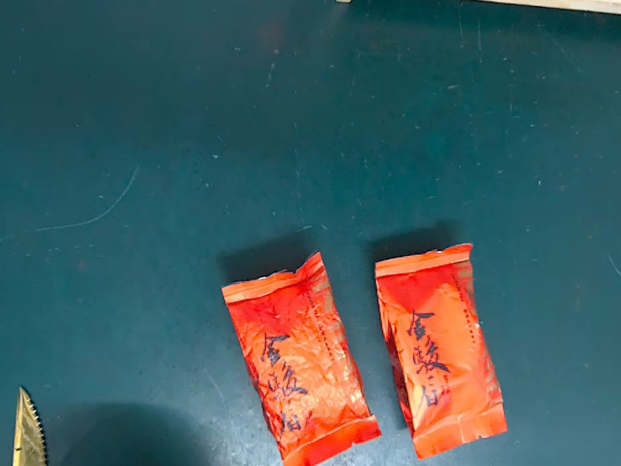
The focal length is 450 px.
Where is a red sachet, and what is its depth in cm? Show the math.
Position in the image: (287, 323)
Edges: (271, 275), (333, 456)
Size in pixels = sqrt((333 - 271)**2 + (456 - 275)**2) = 191 px
Actual size ~ 9.3 cm
Depth = focal length * actual size / size in pixels = 450 * 9.3 / 191 = 21.9 cm
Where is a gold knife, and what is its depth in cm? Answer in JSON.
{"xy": [27, 438], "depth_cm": 23.2}
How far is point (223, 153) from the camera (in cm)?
24.4
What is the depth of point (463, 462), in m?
0.27
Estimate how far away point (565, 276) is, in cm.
27.2
